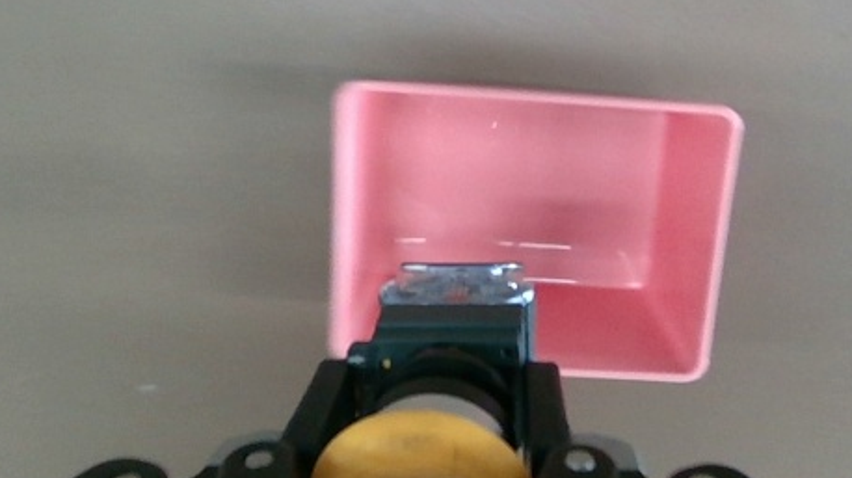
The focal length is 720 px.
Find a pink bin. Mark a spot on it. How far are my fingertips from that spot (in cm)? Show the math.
Where the fingertips would meet: pixel (442, 406), depth ~ 16.4 cm
Pink bin: pixel (599, 192), depth ~ 33.5 cm
Forward = object depth - fingertip depth = 33.5 - 16.4 = 17.1 cm
Right of the fingertips ~ 6.2 cm
Down from the fingertips ~ -3.7 cm
Total distance = sqrt(forward**2 + right**2 + down**2) = sqrt(17.1**2 + 6.2**2 + (-3.7)**2) = 18.6 cm
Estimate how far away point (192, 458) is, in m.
0.36
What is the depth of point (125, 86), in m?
0.32
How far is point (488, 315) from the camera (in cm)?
16.0
